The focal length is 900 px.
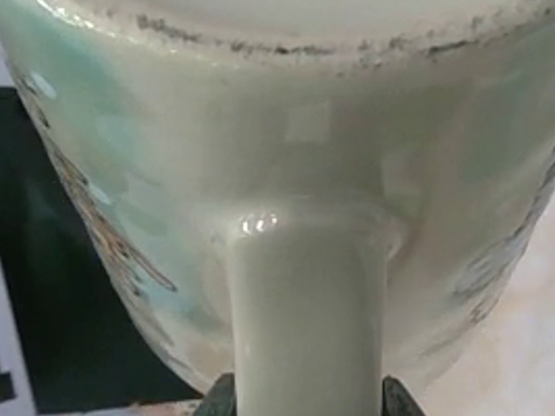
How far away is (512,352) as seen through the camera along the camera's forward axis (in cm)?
47.3

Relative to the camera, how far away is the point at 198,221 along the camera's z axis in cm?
10.2

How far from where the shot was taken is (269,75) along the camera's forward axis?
0.077 metres

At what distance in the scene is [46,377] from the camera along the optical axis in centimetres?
26.0

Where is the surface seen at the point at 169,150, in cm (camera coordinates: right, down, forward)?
(-1.0, -0.5, 9.0)

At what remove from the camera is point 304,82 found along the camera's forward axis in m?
0.077

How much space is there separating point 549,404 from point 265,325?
1.235 feet

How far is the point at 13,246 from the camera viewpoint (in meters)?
0.265

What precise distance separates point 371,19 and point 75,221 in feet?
0.626

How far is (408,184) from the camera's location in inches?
3.68

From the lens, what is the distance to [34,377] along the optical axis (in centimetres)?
26.2

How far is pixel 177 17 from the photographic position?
3.00 inches

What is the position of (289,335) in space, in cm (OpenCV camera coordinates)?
(0.2, 1.4, 10.1)

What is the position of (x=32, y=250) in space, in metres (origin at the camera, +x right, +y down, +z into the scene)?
(-0.069, 0.013, 0.261)

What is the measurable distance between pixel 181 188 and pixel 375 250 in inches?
0.87
